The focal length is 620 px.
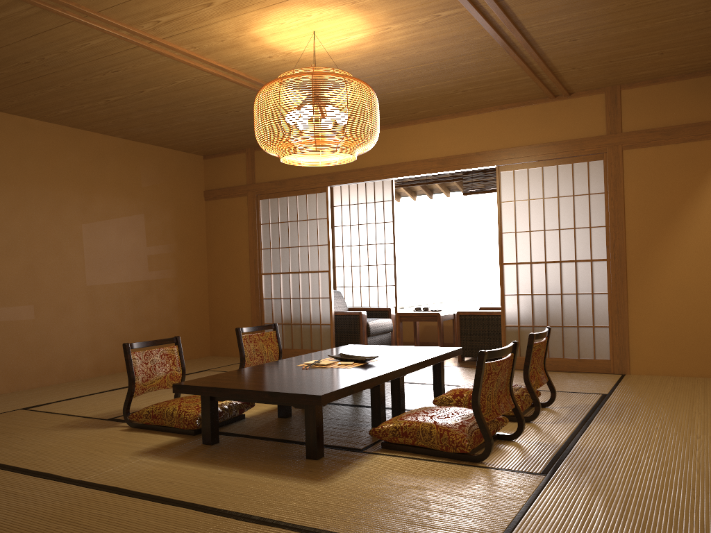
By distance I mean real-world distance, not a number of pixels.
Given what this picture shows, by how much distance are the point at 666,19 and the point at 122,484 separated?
417cm

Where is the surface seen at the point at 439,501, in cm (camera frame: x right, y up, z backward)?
(34, -90, -249)

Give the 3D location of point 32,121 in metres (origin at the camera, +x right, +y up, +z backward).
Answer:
(-3.01, 1.47, -5.73)

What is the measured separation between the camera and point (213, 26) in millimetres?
3795

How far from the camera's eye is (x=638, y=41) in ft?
14.1

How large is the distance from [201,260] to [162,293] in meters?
0.76

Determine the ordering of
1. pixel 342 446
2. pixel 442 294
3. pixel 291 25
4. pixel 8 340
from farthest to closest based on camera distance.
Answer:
1. pixel 442 294
2. pixel 8 340
3. pixel 291 25
4. pixel 342 446

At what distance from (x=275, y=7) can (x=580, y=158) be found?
10.4ft

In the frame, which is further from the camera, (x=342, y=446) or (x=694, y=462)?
(x=342, y=446)

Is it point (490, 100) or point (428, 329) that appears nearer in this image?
point (490, 100)

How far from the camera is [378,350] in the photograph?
4723 mm

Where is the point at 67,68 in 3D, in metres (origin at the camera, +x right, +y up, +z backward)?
(-2.08, 1.52, -4.44)

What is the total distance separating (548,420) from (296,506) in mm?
1926

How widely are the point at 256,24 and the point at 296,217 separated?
7114mm

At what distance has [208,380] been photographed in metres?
3.54

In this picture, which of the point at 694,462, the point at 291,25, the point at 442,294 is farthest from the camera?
the point at 442,294

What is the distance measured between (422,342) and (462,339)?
1.70 metres

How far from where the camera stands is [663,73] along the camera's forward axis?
5.04 metres

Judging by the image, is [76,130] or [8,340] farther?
[76,130]

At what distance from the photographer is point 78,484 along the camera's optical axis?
2861 millimetres

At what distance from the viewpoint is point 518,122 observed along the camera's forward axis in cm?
575

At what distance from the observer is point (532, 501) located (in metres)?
2.46

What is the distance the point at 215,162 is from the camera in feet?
24.9
